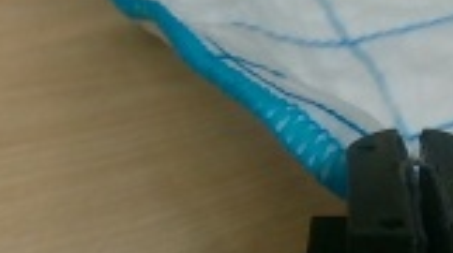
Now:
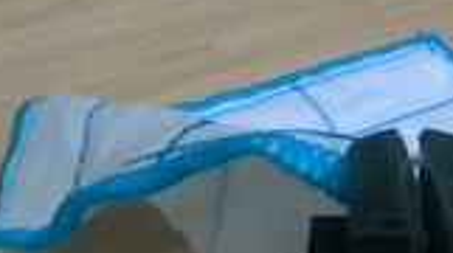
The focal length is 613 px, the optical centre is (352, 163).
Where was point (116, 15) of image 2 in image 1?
out of view
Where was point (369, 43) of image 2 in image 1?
out of view
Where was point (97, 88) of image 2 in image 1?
out of view
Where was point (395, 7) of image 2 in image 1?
out of view
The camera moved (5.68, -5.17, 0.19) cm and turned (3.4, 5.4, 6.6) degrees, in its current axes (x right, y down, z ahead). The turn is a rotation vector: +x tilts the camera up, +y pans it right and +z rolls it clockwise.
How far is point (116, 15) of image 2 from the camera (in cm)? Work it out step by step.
In image 1: out of view, so can't triangulate
Estimated depth: about 29.8 cm
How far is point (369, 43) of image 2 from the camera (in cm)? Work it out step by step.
In image 1: out of view, so can't triangulate
Estimated depth: about 31.8 cm
